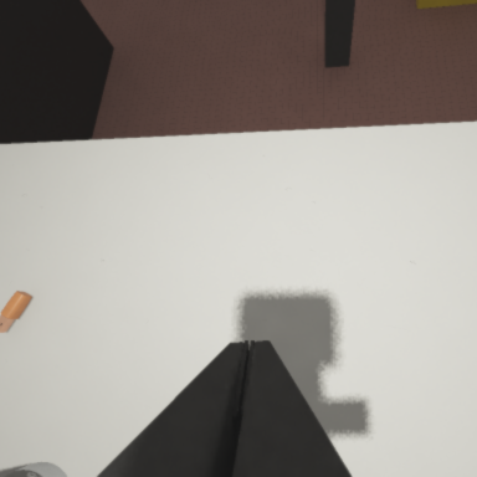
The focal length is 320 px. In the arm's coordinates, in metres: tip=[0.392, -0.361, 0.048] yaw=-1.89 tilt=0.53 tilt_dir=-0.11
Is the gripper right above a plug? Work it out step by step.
Plug: pixel (11, 311)
Where the gripper would land: (289, 351)
Offset right in the picture: about -0.214 m
Offset up in the picture: about 0.041 m
Picture right, in the arm's axes = (cos(yaw), sin(yaw)) = (cos(-1.89), sin(-1.89)) = (-0.314, -0.949)
Picture up, in the arm's axes = (-sin(yaw), cos(yaw)) = (0.949, -0.314)
Move = offset right * picture right + offset up * picture up = -0.214 * (-0.314, -0.949) + 0.041 * (0.949, -0.314) = (0.106, 0.190) m
New position = tip + move = (0.392, -0.361) + (0.106, 0.190) = (0.498, -0.171) m
Distance to move = sqrt(0.106^2 + 0.190^2) = 0.218 m
Lined up (within 0.02 m)? 0.218 >= 0.02, so no
